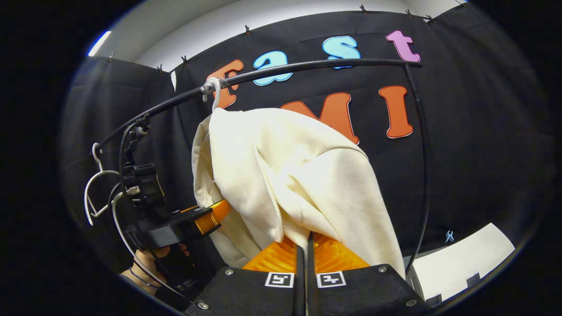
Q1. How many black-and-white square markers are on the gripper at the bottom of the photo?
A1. Two markers

Q2. how about the rail at pixel (322,66), is it farther than 60cm from the camera
True or false?
A2. false

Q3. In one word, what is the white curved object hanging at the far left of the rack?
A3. Hanger

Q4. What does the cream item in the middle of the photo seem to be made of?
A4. It seems to be made of soft fabric.

